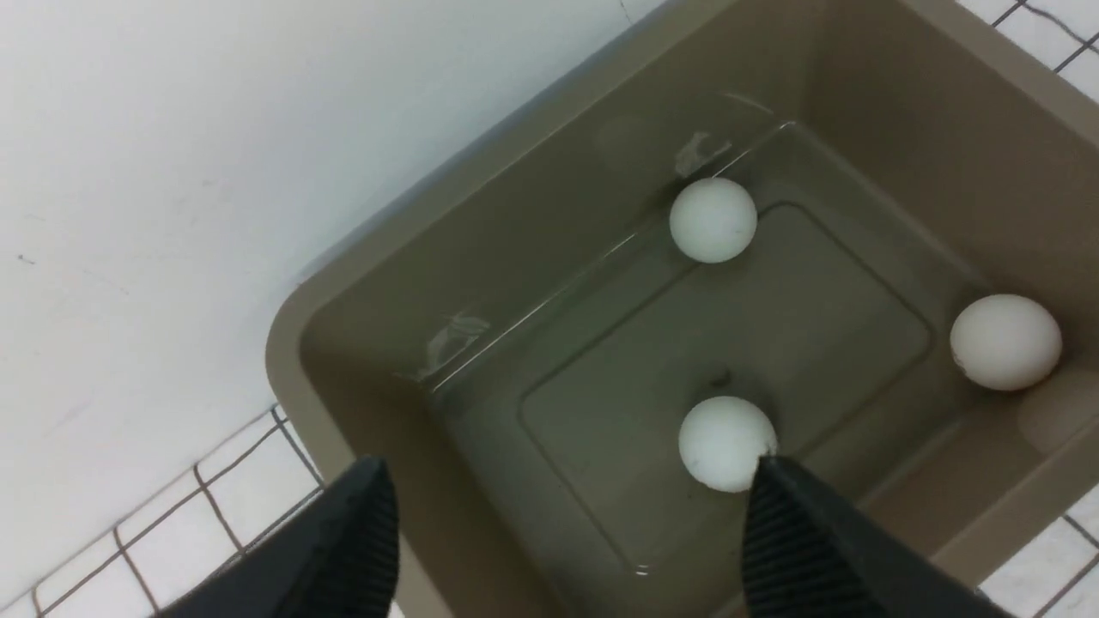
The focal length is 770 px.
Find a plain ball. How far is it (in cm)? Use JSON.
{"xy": [1005, 333], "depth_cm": 32.3}
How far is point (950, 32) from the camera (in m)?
0.30
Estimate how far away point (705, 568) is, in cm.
33.4
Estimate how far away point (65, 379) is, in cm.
28.9
